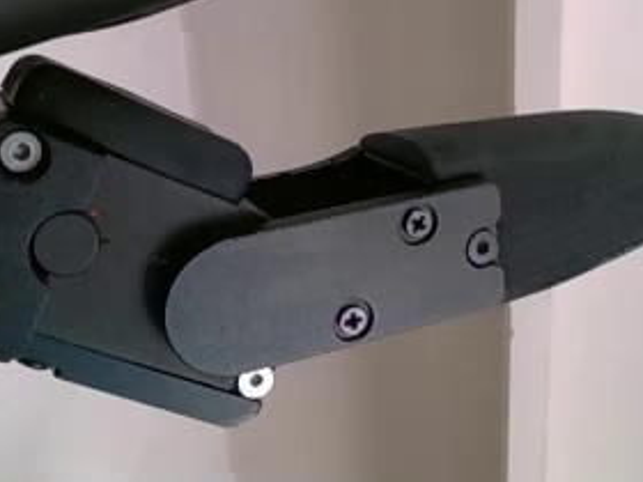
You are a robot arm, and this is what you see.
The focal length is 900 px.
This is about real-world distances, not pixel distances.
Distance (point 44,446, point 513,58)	268 mm
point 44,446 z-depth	345 mm
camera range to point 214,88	468 mm
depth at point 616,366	536 mm
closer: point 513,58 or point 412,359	Point 513,58
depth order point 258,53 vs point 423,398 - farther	Point 423,398
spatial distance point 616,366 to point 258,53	273 mm
